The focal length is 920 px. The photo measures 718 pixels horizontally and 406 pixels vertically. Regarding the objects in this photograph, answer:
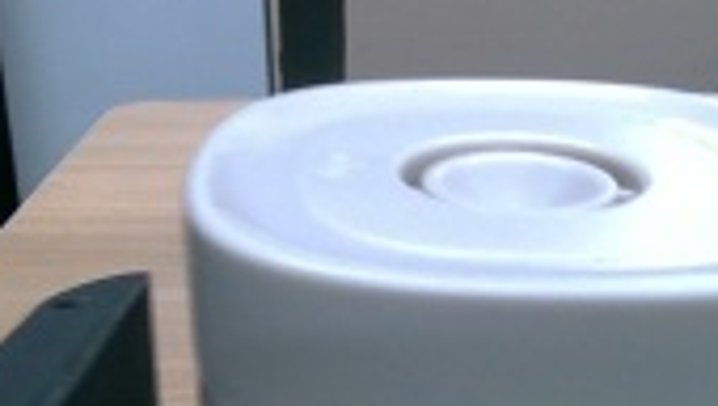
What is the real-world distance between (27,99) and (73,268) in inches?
53.00

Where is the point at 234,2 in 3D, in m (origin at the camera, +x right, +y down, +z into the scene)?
(-0.210, -0.336, 1.572)

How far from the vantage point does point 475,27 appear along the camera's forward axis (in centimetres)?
160.5

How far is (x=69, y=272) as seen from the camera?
36.2 cm

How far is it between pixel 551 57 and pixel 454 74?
0.565ft

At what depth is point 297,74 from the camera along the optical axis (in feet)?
0.674

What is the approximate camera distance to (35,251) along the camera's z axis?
1.245 feet

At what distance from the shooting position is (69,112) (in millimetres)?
1622

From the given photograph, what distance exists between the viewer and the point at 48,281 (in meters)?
0.354

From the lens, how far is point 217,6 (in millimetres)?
1572

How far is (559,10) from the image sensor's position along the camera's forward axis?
1600 mm

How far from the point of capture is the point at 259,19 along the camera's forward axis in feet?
5.189

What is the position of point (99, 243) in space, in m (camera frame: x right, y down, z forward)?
(-0.110, 0.017, 0.389)

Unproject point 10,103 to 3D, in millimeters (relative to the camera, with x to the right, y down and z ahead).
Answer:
(-607, -171, 1611)
